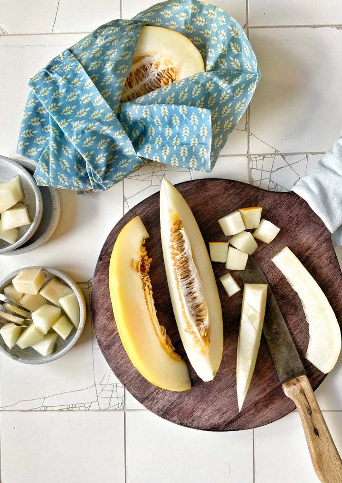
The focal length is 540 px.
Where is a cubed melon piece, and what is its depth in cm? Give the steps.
Position in the image: (71, 307)
Opposite edges: (67, 295), (77, 327)
Size in the image = √((77 - 67)² + (327 - 295)²) = 34 px
Real size ≈ 3.8 cm
Distance = focal length × real size / size in the image = 540 × 3.8 / 34 = 60.4 cm
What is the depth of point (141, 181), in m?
0.63
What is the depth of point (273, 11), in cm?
62.7
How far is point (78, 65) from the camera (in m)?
0.57
